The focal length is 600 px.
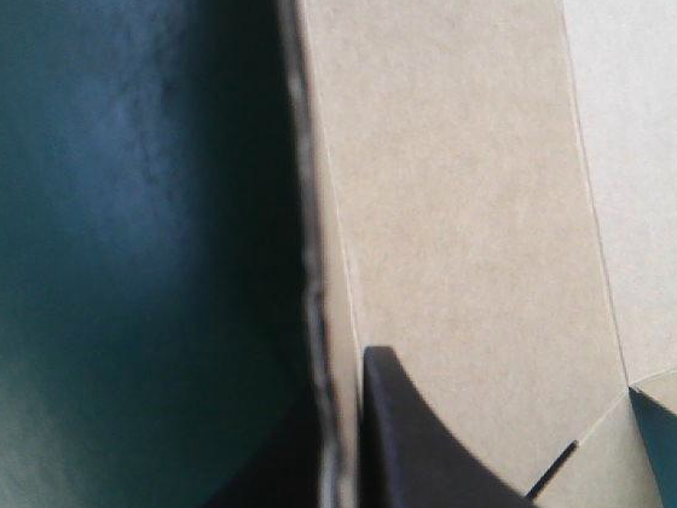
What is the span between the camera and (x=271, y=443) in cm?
8.4

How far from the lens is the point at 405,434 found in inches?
3.31

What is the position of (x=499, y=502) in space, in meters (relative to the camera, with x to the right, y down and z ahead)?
(0.018, 0.028, 0.068)

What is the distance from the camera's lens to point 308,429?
87 millimetres

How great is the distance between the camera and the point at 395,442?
8.3cm

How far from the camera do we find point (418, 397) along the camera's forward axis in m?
0.094

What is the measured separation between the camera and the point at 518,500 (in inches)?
2.70

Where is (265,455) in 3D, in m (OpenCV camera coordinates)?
(-0.010, 0.027, 0.081)

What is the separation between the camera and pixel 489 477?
74mm

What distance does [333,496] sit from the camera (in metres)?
0.071

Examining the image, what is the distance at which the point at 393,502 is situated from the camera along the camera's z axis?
0.225 feet

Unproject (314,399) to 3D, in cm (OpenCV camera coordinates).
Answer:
(-0.4, 2.3, 9.7)
